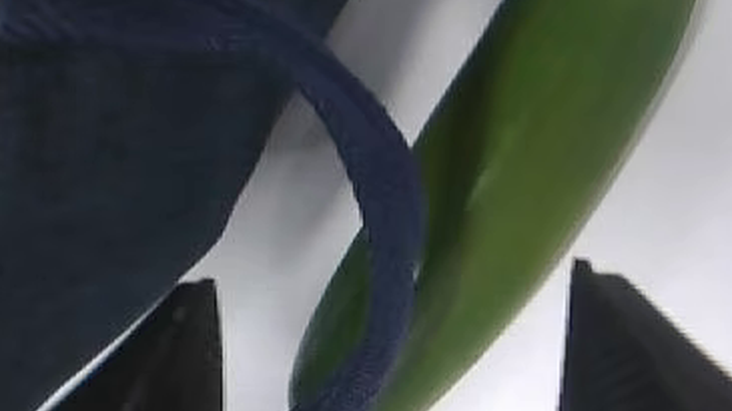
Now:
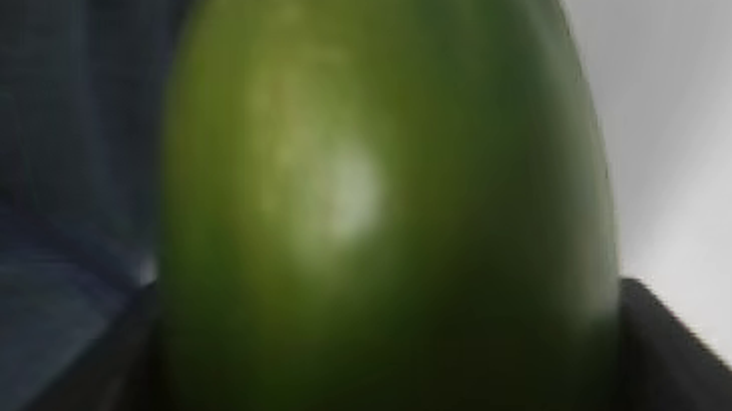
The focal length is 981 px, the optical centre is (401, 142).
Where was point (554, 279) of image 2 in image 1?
moved
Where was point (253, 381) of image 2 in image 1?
moved
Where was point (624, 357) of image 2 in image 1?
on the gripper
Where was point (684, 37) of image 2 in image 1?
out of view
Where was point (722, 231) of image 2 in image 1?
out of view
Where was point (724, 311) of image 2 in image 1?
out of view
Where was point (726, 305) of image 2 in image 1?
out of view
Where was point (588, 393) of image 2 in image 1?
on the gripper
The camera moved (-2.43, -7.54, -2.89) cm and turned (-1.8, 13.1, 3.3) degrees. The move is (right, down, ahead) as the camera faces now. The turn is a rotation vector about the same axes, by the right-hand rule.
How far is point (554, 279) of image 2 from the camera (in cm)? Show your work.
Same point in image 1: it moved, so can't triangulate
Estimated depth ≈ 9.2 cm
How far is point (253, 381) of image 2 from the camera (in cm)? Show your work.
Same point in image 1: it moved, so can't triangulate
Estimated depth ≈ 8.9 cm
